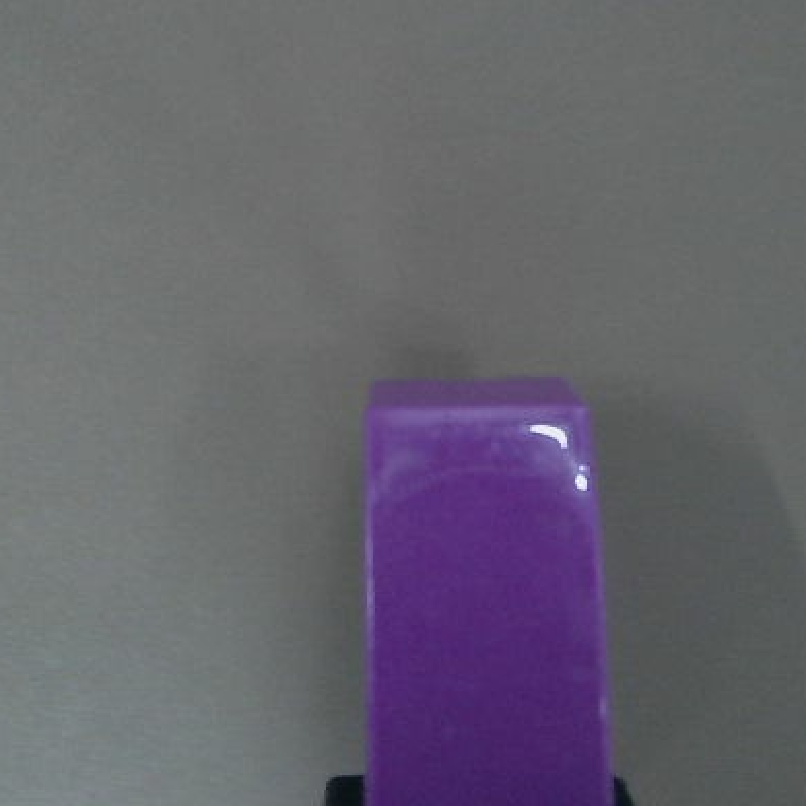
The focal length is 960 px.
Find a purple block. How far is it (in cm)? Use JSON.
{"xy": [487, 697], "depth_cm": 12.1}
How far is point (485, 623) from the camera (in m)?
0.121
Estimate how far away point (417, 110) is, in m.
0.159
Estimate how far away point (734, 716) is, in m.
0.176
